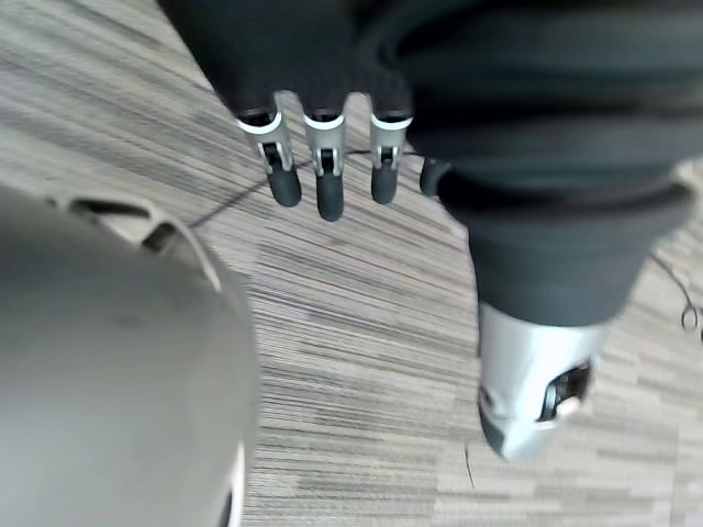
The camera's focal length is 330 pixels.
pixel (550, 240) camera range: 3.3 in
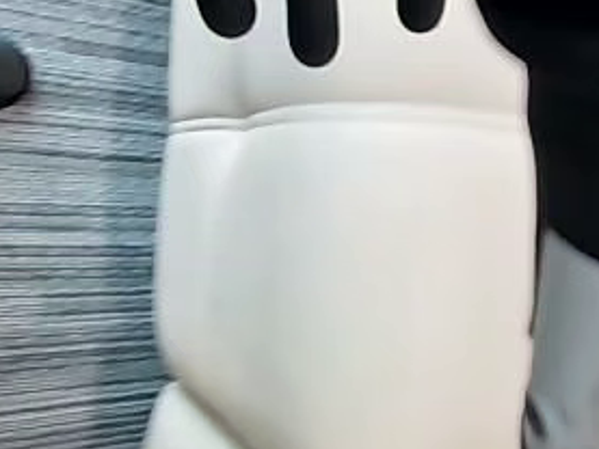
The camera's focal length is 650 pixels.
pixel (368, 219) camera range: 11.8 in
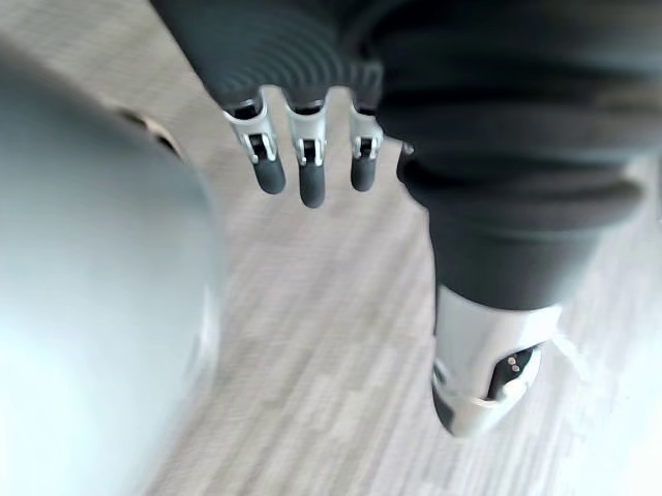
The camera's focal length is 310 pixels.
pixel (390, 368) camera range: 32.1 in
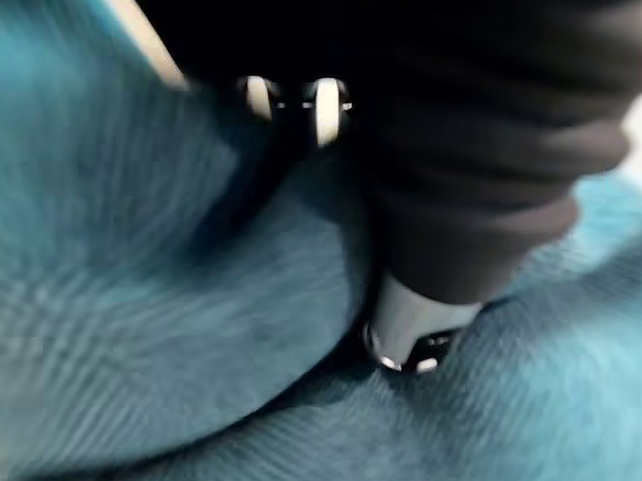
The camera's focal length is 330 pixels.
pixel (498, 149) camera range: 2.5 in
